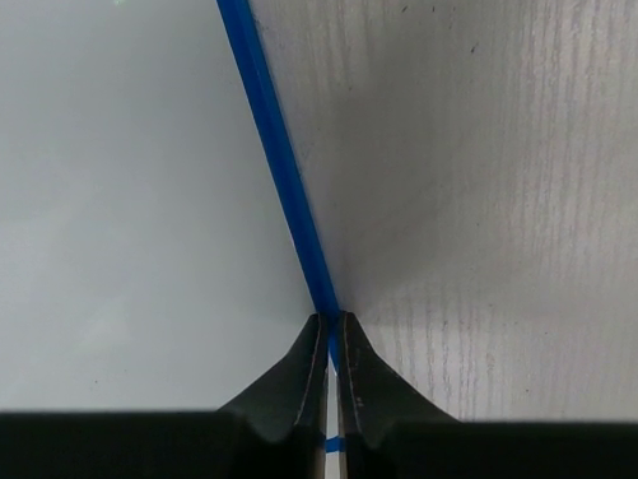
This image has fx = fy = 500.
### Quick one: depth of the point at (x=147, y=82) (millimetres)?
About 135 mm from the camera.

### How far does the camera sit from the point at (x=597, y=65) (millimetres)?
It's about 109 mm away.

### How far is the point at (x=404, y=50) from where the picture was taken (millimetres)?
Its depth is about 117 mm.

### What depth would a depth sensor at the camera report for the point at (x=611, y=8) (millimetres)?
Depth: 104 mm.

